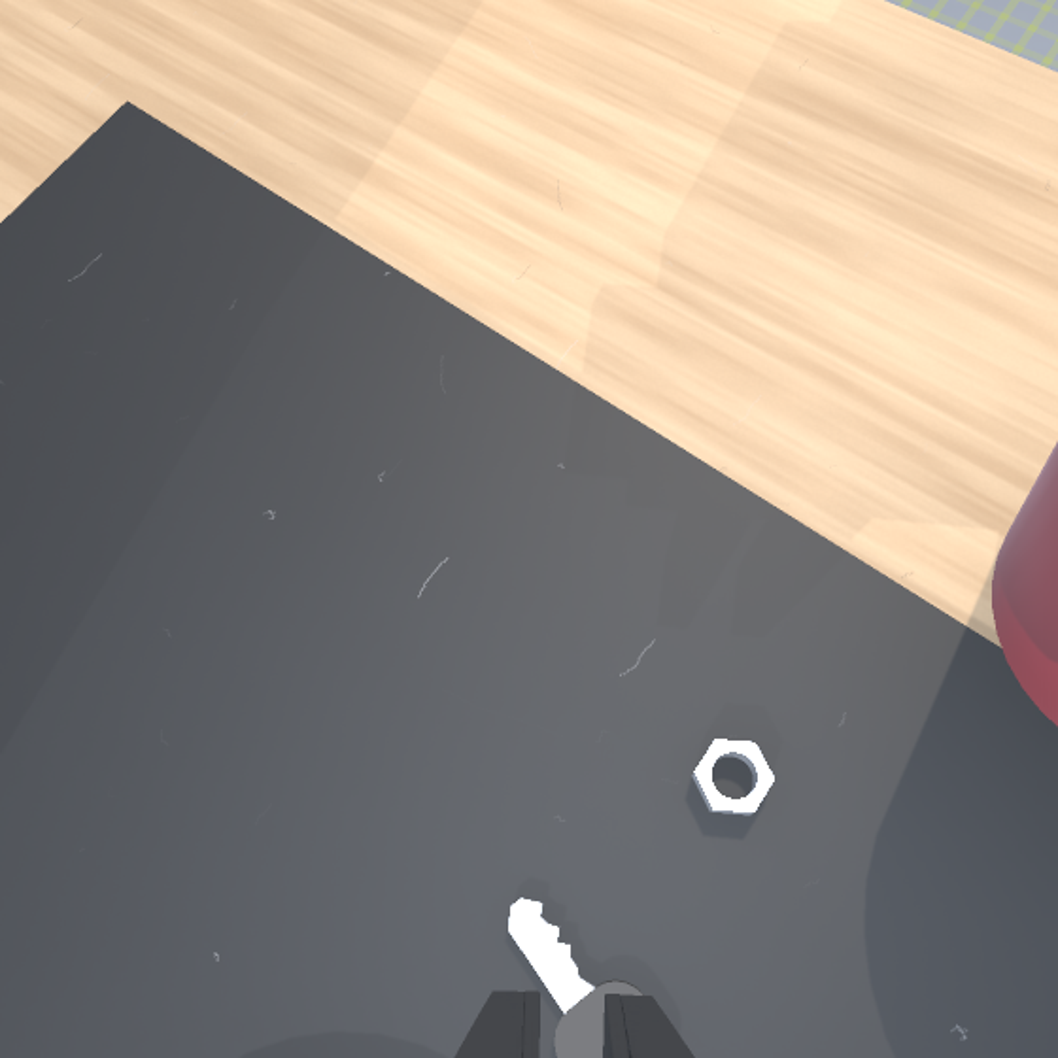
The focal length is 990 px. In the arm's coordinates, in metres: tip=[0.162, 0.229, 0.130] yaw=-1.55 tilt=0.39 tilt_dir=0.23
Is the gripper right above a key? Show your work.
Key: pixel (565, 983)
Where the gripper would land: (586, 985)
Error right in the image ≈ -0.003 m
Error up in the image ≈ 0.000 m
Image right, in the arm's axes = (cos(yaw), sin(yaw)) = (cos(-1.55), sin(-1.55)) = (0.021, -1.000)
Image up, in the arm's axes = (-sin(yaw), cos(yaw)) = (1.000, 0.021)
Move = error right * image right + error up * image up = -0.003 * (0.021, -1.000) + 0.000 * (1.000, 0.021) = (0.000, 0.003) m
Target = tip + move = (0.162, 0.229) + (0.000, 0.003) = (0.162, 0.232) m
Length of the move = sqrt(0.000^2 + 0.003^2) = 0.003 m
Lined up (within 0.02 m)? 0.003 < 0.02, so yes
